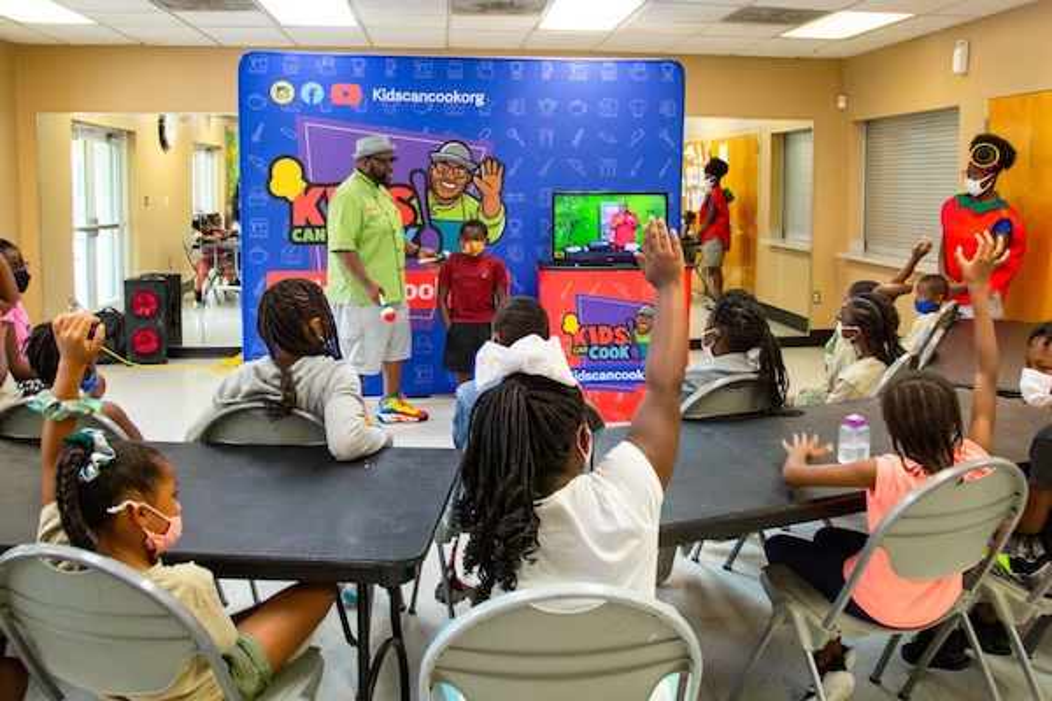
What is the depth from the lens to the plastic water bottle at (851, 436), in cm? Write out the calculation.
Edge pixels: (853, 414), (853, 461)
Actual size across the view ≈ 12.5 cm
Apparent size = 461 - 414 = 47 px
Focal length ≈ 970 px
Distance = focal length × actual size / apparent size = 970 × 12.5 / 47 = 258.0 cm
